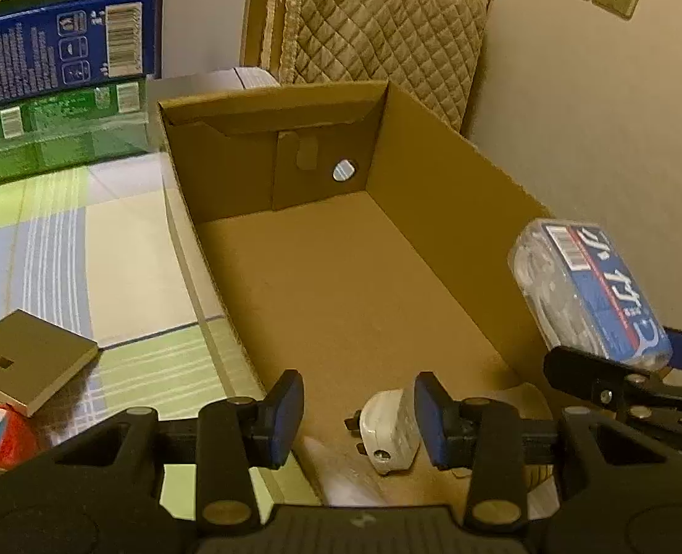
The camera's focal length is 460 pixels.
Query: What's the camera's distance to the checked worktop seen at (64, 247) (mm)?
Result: Maybe 368 mm.
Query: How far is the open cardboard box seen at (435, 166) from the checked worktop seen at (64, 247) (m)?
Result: Roughly 0.339 m.
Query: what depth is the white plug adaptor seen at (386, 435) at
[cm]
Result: 25.4 cm or so.
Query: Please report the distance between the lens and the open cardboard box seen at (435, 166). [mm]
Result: Roughly 374 mm.
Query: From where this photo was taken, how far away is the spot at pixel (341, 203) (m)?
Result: Roughly 0.463 m.
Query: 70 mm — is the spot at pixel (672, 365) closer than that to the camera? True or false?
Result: False
